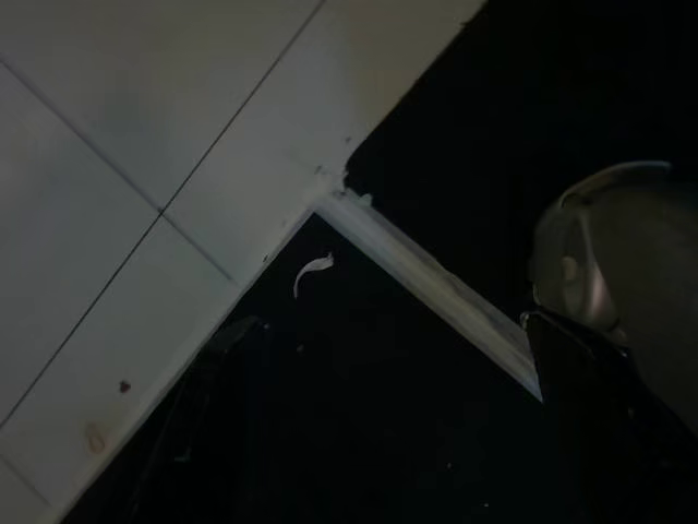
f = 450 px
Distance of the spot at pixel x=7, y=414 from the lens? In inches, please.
31.5
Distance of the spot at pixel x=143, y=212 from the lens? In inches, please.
29.4
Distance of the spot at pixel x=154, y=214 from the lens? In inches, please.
29.2
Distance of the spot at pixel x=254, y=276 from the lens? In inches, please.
27.5
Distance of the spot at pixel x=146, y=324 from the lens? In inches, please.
29.4
